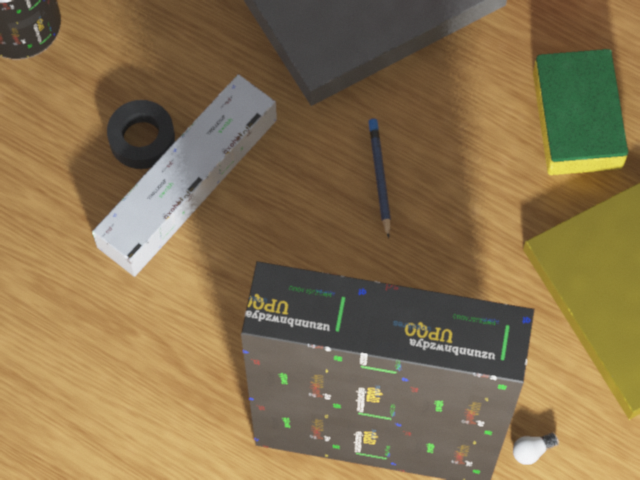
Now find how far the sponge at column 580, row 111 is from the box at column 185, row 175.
approx. 34 cm
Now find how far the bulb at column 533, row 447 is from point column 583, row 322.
approx. 11 cm
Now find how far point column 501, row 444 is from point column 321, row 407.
approx. 14 cm
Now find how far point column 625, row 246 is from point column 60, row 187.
approx. 48 cm
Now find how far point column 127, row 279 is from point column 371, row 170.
approx. 23 cm
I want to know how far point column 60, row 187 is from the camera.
approx. 156 cm
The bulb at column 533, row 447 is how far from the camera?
approx. 146 cm
